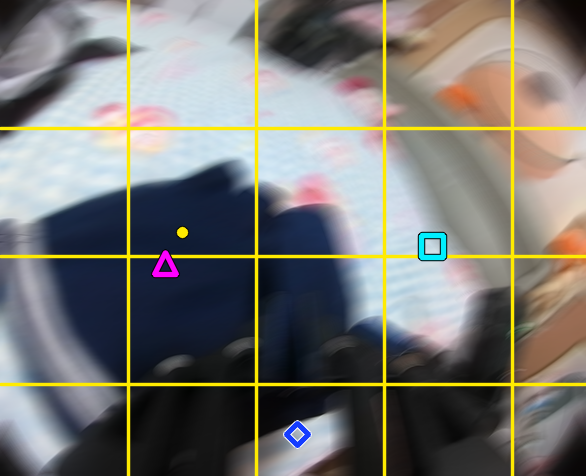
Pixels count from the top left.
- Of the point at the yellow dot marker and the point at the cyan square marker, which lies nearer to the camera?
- Weighing the point at the yellow dot marker against the point at the cyan square marker for camera distance, the nearer is the point at the yellow dot marker.
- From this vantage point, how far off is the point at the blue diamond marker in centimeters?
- The range from the camera to the point at the blue diamond marker is 14.7 centimetres.
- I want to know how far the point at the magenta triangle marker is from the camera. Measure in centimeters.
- Seen from the camera, the point at the magenta triangle marker lies at a depth of 15.4 centimetres.
